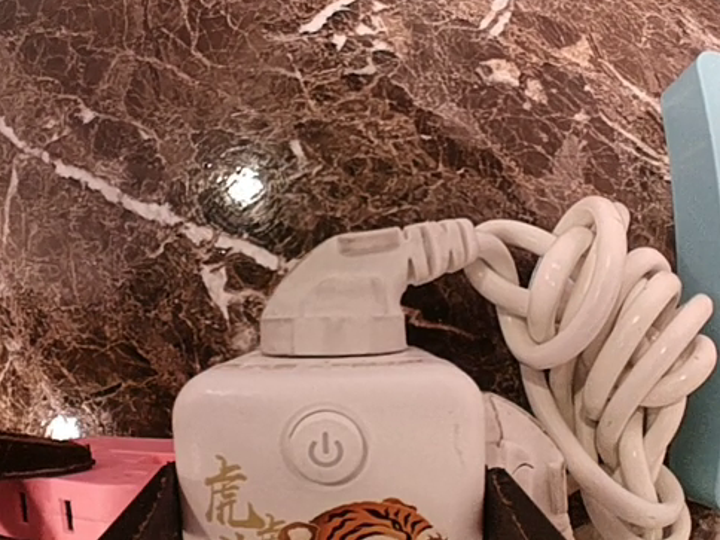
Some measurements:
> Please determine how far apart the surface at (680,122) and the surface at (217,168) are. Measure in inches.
6.8 in
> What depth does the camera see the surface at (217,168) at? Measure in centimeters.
17.7 cm
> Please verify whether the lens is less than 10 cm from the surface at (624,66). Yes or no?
no
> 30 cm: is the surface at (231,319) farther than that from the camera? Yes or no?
no
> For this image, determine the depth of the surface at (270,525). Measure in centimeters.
8.1 cm
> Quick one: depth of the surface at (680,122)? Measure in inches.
6.2 in
